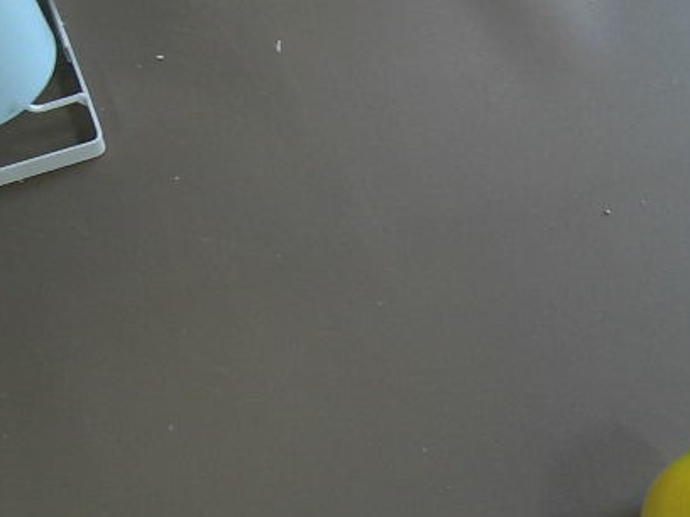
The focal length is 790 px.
Check: point (164, 206) nearer than 56 cm to camera? Write 1 for yes and 0 for no. -> 1
Of the two, point (589, 144) and point (570, 467), which one is farther back? -> point (589, 144)
Point (403, 259): more than 20 cm from the lens or not? Write 1 for yes and 0 for no. -> 1
